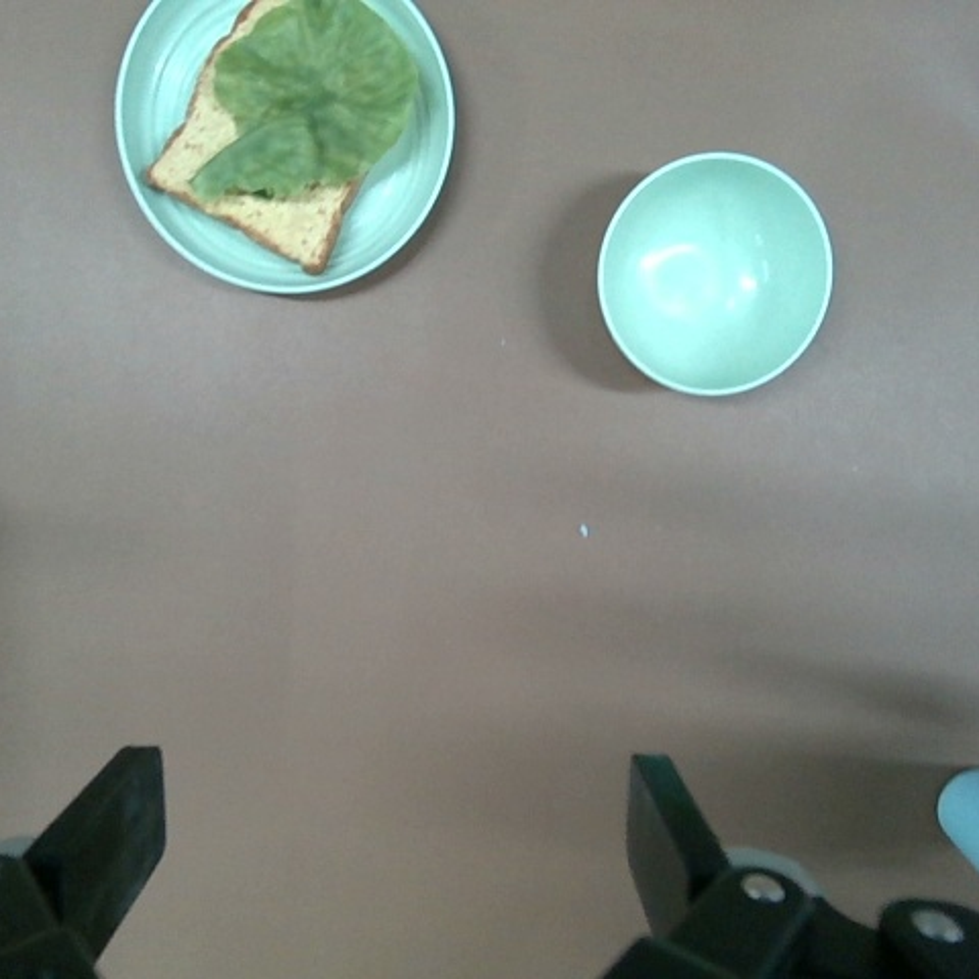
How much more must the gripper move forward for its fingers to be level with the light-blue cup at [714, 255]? Still 340 millimeters.
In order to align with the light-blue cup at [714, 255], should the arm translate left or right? I'm going with right.
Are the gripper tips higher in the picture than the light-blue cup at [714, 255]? No.
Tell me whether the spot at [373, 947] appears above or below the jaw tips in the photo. In the photo, the spot at [373, 947] is below the jaw tips.
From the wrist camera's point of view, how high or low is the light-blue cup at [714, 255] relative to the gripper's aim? 183 millimeters up relative to the gripper axis.
